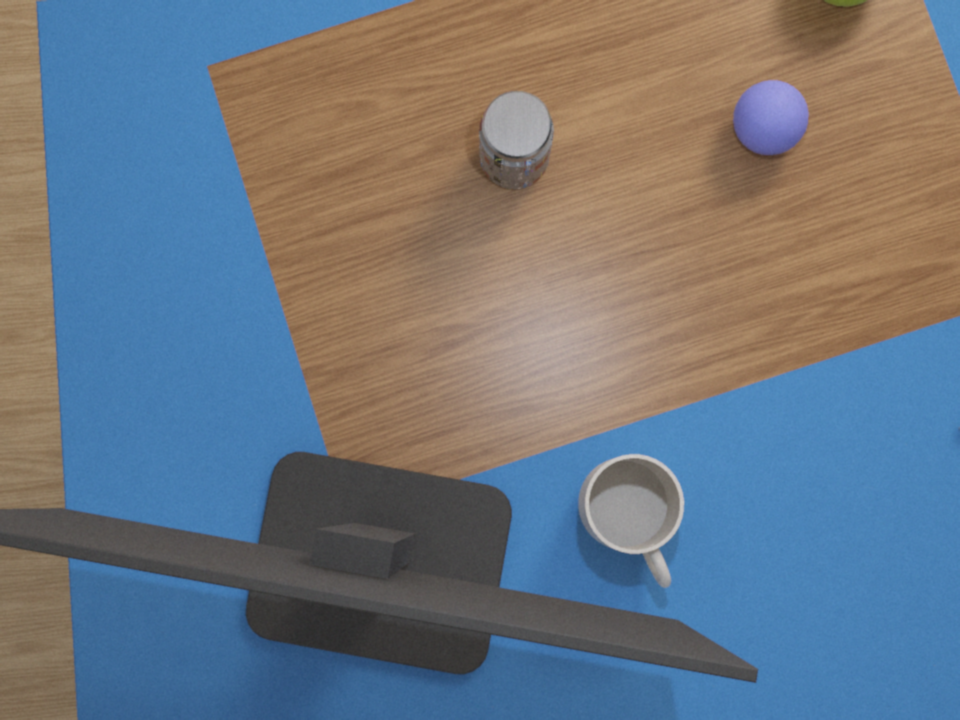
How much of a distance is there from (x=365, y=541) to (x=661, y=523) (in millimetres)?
366

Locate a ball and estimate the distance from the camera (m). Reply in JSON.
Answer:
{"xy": [770, 117], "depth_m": 1.153}

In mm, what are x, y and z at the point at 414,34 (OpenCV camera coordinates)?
(-62, -307, 1230)

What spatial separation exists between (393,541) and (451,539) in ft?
0.82

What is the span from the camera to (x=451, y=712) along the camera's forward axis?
1163 millimetres

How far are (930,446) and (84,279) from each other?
79.0cm

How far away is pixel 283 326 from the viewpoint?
1.20 meters

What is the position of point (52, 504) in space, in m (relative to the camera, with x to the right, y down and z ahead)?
(-0.613, 0.207, 1.873)

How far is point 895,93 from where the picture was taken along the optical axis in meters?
1.22

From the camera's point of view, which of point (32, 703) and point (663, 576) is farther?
point (32, 703)

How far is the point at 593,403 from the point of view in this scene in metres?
1.19

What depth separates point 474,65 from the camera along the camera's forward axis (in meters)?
1.23

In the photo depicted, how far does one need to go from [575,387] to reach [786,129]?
0.30m

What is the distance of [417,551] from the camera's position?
46.00 inches

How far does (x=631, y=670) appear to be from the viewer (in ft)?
3.83

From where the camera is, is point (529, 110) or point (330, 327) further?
point (330, 327)

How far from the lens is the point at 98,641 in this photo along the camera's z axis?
117.1cm

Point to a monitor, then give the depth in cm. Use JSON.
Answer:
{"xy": [367, 574], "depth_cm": 90.0}

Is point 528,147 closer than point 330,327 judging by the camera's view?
Yes
